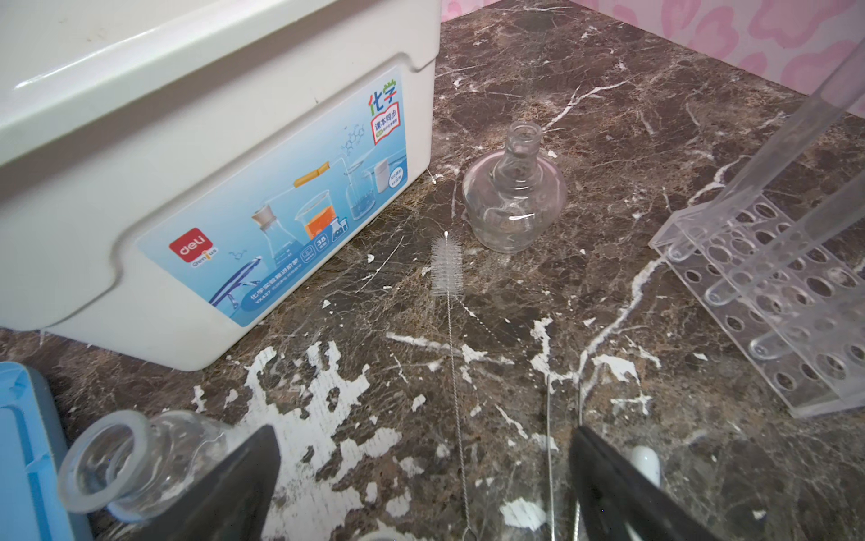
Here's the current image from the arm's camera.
Measured end to end, the blue label is approximately 17.8 cm.
Of the blue label and the thin brush near column 446, row 265, the one in front from the camera's view is the blue label.
The white bin has a depth from the camera of 12.6 cm.
